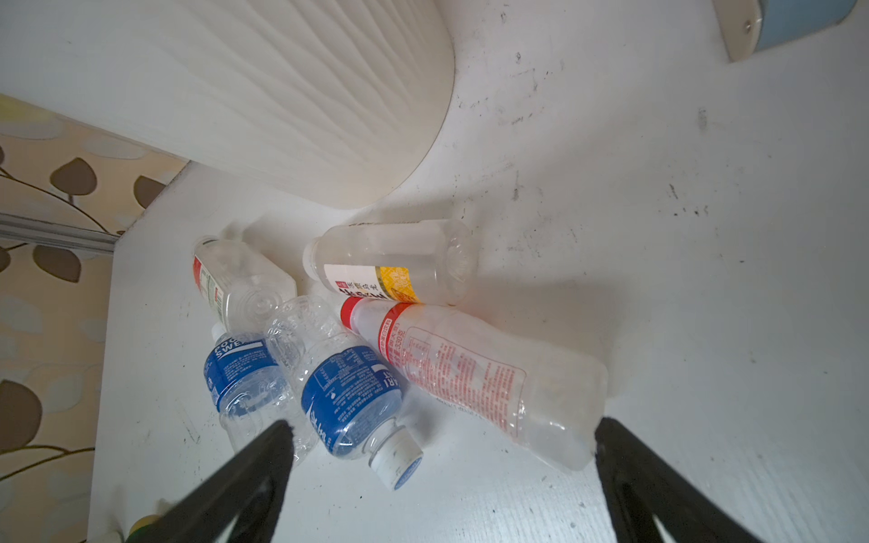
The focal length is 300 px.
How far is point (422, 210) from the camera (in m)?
0.274
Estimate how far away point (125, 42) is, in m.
0.129
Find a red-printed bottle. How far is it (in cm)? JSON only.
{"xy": [535, 387], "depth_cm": 14.5}
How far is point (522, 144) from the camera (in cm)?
23.8
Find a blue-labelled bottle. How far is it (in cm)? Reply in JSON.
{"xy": [345, 387], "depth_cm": 21.0}
